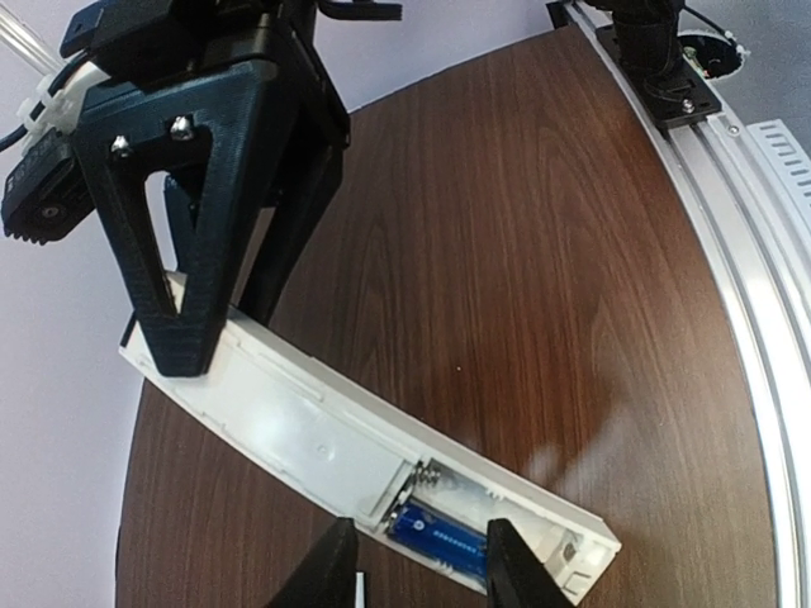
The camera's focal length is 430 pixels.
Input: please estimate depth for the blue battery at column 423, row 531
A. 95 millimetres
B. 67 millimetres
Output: A
